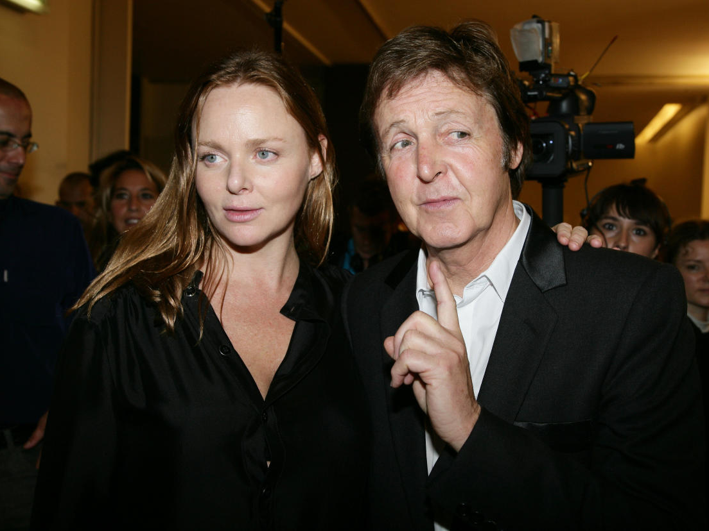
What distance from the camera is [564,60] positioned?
7426 millimetres

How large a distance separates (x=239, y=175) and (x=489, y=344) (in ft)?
2.41

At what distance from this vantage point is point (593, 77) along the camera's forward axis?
27.2 feet

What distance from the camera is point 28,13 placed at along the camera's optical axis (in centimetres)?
411

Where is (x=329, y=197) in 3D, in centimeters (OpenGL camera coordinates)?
(-8, 21, -187)

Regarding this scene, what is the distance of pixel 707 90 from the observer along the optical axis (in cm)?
863

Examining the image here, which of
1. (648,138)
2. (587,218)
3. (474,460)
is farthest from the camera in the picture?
(648,138)

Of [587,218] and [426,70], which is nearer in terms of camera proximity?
[426,70]

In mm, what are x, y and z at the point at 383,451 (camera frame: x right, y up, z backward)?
(73, -463, -1494)

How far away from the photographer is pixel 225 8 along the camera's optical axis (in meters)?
6.22

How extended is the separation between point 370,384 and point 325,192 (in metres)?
0.63

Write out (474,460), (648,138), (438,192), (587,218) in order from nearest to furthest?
(474,460) < (438,192) < (587,218) < (648,138)

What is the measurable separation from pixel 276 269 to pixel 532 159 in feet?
2.82

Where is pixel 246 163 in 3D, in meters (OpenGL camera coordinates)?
(-0.27, 0.25, -1.49)

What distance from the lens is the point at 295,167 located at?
156 cm

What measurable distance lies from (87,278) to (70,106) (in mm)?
2640

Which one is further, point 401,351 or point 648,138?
point 648,138

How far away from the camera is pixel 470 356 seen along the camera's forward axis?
58.1 inches

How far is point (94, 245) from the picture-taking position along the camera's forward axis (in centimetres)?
339

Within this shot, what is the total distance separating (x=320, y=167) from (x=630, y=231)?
1749 millimetres

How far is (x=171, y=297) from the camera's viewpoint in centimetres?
148

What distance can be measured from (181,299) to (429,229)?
2.10ft

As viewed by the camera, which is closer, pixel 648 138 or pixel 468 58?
pixel 468 58
